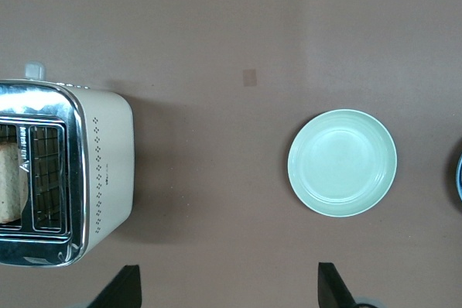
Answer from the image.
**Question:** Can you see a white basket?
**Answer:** No.

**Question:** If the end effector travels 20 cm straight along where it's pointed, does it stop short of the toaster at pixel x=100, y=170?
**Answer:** Yes.

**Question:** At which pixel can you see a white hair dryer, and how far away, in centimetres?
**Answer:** I can't tell, because I don't see any white hair dryer.

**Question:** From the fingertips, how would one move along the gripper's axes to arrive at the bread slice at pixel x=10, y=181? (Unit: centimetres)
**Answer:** 30.3 cm to the left, 1.1 cm up and 22.5 cm forward.

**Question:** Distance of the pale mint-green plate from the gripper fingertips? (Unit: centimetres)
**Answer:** 43.9 cm.

